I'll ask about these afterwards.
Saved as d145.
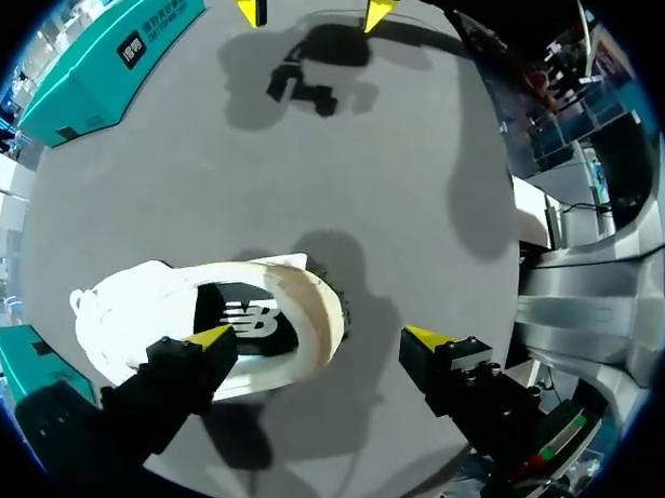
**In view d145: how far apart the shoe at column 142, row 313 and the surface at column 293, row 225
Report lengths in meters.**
0.196

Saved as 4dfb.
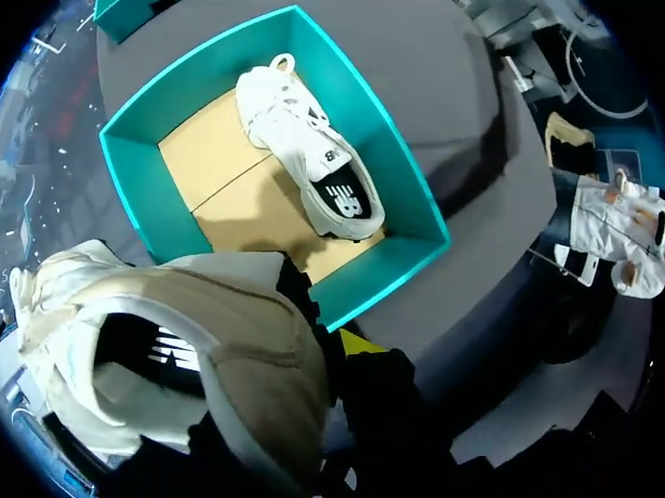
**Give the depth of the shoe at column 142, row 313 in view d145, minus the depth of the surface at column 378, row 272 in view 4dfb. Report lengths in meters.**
-0.115

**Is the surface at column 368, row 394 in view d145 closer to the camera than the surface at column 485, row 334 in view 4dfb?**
yes

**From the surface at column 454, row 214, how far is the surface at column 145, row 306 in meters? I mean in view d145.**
0.363

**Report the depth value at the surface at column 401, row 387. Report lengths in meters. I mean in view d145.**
0.210

